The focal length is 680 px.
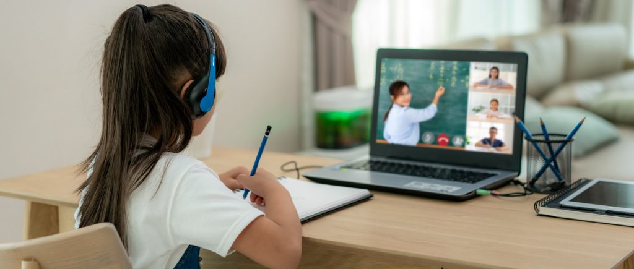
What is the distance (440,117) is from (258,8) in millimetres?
1456

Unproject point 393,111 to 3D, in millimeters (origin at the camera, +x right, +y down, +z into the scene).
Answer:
(177, -53, 1583)

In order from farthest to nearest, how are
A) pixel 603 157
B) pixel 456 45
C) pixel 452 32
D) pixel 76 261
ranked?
pixel 452 32 > pixel 456 45 > pixel 603 157 > pixel 76 261

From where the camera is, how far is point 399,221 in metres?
1.18

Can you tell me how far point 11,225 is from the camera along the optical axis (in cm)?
193

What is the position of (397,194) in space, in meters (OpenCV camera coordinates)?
(0.16, 0.12, 1.37)

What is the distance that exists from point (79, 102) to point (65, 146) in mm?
141

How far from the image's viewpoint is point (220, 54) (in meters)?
1.13

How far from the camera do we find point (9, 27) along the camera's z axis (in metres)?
1.84

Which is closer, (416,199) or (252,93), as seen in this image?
(416,199)

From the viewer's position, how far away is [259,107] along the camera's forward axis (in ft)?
9.54

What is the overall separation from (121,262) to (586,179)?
3.15 feet

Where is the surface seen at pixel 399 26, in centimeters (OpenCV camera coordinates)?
(43, -56, 359)

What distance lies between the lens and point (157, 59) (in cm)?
104

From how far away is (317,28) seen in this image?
10.4 ft

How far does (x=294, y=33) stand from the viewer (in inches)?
121

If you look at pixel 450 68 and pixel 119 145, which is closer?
pixel 119 145

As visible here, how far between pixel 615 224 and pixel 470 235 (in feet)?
0.85

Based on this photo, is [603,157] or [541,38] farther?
[541,38]

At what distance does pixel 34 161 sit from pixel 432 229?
130 cm

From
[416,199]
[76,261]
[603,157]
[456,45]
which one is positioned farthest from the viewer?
[456,45]

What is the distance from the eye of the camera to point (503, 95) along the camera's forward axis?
4.86 ft

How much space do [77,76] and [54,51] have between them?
0.35 ft
